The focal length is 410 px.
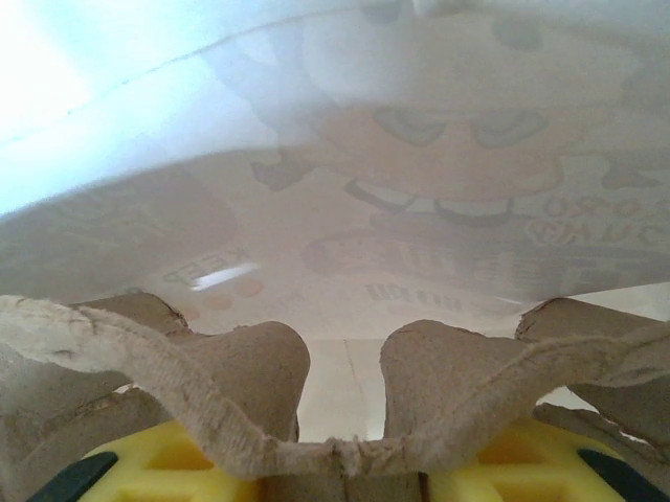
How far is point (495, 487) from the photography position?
55 millimetres

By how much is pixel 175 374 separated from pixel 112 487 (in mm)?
16

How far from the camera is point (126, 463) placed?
6.0 cm

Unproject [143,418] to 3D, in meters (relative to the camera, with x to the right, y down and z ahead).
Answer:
(-0.052, 0.045, 0.113)

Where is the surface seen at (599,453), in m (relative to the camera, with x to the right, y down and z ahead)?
(0.039, 0.029, 0.061)

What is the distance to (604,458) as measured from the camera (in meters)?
0.059

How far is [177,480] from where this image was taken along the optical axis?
0.188ft

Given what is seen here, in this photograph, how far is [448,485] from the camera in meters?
0.059

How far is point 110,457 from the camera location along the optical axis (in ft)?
0.203

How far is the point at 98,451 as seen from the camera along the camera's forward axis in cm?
6.3

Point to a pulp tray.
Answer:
(241, 366)

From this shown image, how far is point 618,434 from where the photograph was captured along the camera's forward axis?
10.0 cm
